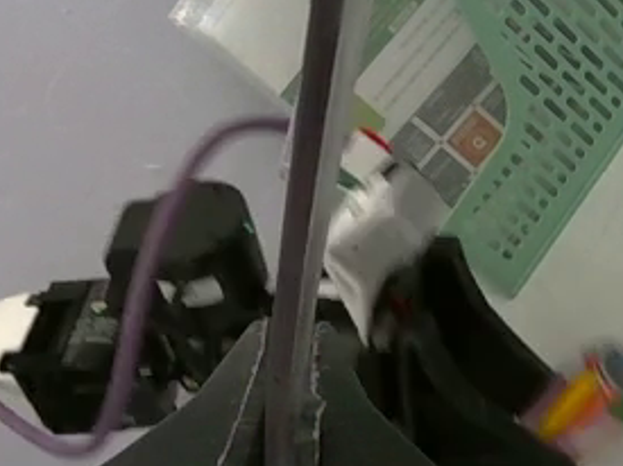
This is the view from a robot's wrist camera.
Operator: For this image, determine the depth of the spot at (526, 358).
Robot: around 44.8 cm
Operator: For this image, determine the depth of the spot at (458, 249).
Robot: around 45.0 cm
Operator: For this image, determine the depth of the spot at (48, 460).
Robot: around 99.9 cm
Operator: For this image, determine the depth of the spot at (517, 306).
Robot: around 68.1 cm
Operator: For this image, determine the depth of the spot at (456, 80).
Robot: around 69.0 cm
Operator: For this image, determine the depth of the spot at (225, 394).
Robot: around 10.8 cm
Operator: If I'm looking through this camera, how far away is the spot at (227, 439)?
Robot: around 9.5 cm
